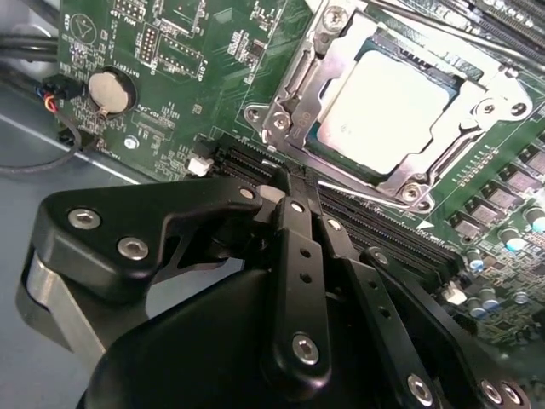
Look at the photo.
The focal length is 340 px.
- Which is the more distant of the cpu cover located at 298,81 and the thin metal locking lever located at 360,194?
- the thin metal locking lever
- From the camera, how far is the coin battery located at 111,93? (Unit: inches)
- 6.2 in
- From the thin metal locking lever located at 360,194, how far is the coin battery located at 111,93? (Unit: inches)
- 5.1 in
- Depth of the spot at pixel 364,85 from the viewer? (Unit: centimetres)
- 13.3 cm
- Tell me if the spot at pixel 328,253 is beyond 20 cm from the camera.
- no
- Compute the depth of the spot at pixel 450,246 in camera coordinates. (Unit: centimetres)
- 17.8 cm
